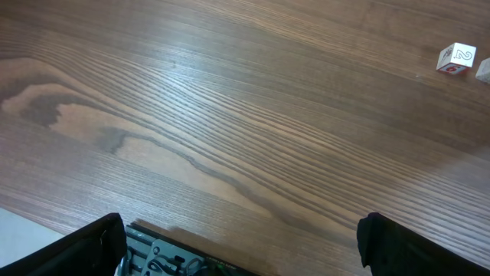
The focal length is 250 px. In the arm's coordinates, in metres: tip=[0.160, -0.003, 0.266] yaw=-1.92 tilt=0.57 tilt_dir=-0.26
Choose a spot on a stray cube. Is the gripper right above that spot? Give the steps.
Stray cube: at (456, 57)
Spot straight below the gripper: (256, 182)
Error right in the picture: about 0.281 m
Error up in the picture: about 0.177 m
Picture right, in the arm's axes = (cos(yaw), sin(yaw)) = (cos(-1.92), sin(-1.92)) = (-0.342, -0.940)
Picture up, in the arm's axes = (-sin(yaw), cos(yaw)) = (0.940, -0.342)
Move = error right * picture right + error up * picture up = 0.281 * (-0.342, -0.940) + 0.177 * (0.940, -0.342) = (0.070, -0.325) m
Target = tip + move = (0.160, -0.003) + (0.070, -0.325) = (0.230, -0.328) m
Distance to move = sqrt(0.070^2 + (-0.325)^2) = 0.332 m
Lined up (within 0.02 m)? 0.332 >= 0.02, so no
